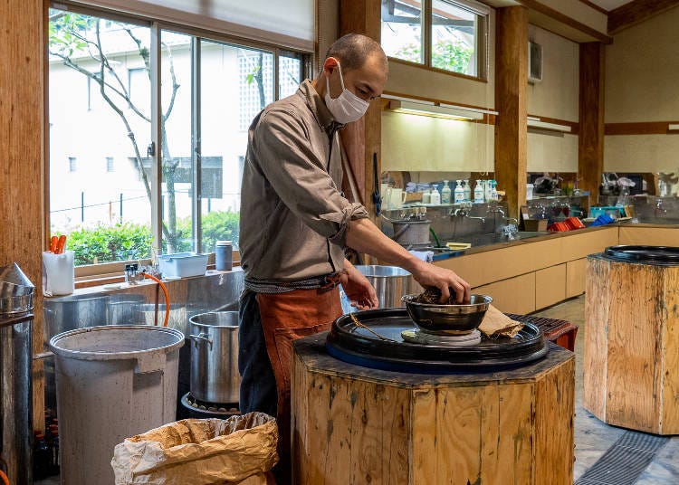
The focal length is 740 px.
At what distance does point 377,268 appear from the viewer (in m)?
4.94

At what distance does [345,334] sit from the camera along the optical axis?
6.44 feet

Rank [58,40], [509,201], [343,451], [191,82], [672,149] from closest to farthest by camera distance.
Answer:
[343,451] → [58,40] → [191,82] → [509,201] → [672,149]

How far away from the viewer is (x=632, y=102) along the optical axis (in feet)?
32.1

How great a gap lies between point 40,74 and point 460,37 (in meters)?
4.72

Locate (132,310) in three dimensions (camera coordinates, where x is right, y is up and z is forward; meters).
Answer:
(-1.06, -0.35, 3.80)

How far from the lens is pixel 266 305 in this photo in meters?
2.35

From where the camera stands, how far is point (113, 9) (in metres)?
3.73

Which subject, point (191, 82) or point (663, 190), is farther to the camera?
point (663, 190)

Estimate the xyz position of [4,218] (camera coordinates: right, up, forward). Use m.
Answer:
(-1.41, 0.10, 3.13)

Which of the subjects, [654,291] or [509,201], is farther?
[509,201]

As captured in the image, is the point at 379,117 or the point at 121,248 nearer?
the point at 121,248

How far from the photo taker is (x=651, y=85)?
9609 millimetres

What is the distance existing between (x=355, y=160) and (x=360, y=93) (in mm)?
2856

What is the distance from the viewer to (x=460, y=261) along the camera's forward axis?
5836 millimetres

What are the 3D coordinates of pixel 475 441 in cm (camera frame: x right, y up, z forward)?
(32, -47, 176)

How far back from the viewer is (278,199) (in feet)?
7.55

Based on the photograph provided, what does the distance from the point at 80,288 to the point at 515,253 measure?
422 centimetres

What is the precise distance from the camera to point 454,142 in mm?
6879

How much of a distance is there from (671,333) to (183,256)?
2.67 meters

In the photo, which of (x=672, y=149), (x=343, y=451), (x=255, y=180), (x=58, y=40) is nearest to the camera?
(x=343, y=451)

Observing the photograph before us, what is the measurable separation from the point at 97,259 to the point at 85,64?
3.25ft

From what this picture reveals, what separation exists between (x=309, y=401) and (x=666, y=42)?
918 cm
